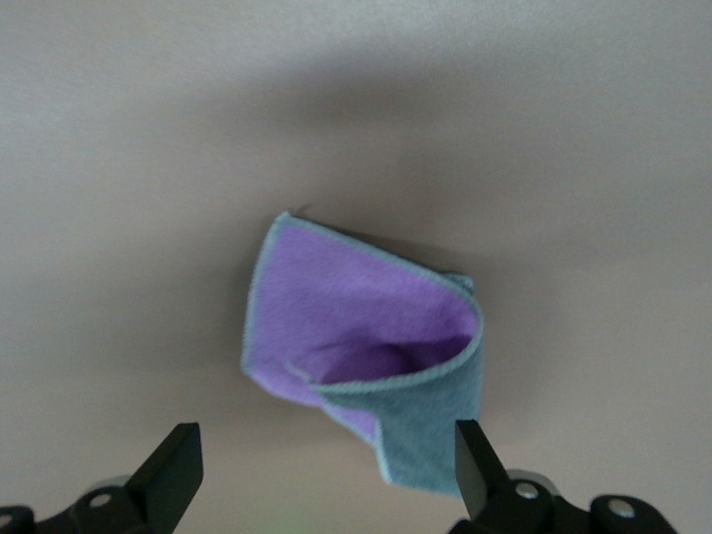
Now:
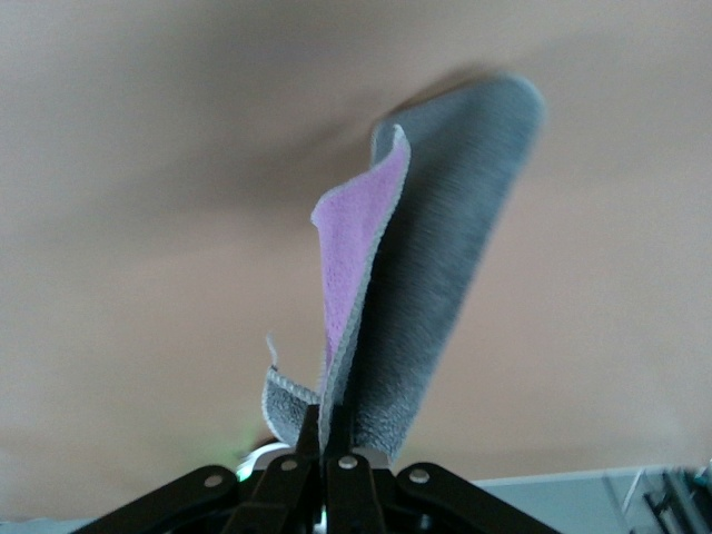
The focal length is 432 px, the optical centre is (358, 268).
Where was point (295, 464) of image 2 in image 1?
on the gripper
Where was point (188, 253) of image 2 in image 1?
[27, 421]
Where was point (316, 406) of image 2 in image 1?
on the gripper
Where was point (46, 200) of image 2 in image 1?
out of view
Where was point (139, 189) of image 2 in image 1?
out of view
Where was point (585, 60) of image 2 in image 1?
[467, 226]
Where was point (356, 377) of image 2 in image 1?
moved
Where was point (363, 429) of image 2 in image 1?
moved
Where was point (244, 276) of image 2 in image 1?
[97, 451]
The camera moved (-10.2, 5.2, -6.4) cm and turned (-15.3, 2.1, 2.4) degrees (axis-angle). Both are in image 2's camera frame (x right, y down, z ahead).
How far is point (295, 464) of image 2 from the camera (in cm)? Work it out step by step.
Match in image 1: it moves with the camera, so can't triangulate
Depth by eye ≈ 11.6 cm
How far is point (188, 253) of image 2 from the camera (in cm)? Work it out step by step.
Match in image 1: (27, 421)
Lens distortion: small
Corrected for the turn = (27, 421) rotated by (15.3, -2.1, -2.4) degrees = (26, 316)
Shift in x = 26 - 188 = -162 px
Pixels from centre = 26 - 358 = -332 px
Depth = (focal length · move right - pixels from centre · move ahead) / shift = (432 · (-10.2) - (-332) · (-6.4)) / (-162) = (-4406.4 - 2124.8) / (-162) = -6531.2 / (-162) = 40.3 cm
